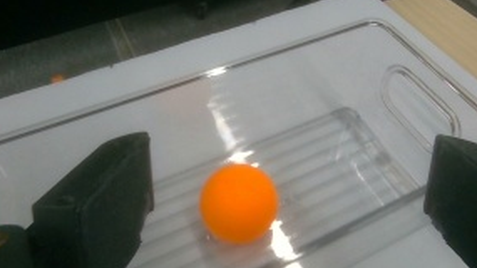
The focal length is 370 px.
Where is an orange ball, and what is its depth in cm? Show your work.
Position in the image: (238, 203)
Opposite edges: (239, 163), (239, 243)
Span in the image = 243 - 163 = 80 px
Actual span ~ 3.9 cm
Depth = focal length * actual span / span in the image = 370 * 3.9 / 80 = 18.0 cm
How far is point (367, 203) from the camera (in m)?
0.215
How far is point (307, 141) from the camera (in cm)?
24.1
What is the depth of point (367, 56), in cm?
22.4
